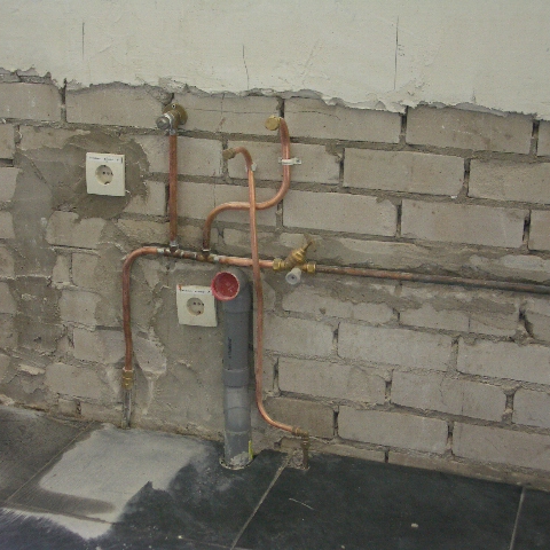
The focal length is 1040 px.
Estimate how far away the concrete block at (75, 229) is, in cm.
214.6
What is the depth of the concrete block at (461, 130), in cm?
182.2
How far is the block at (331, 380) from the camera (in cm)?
204.9
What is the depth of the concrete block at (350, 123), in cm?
188.6
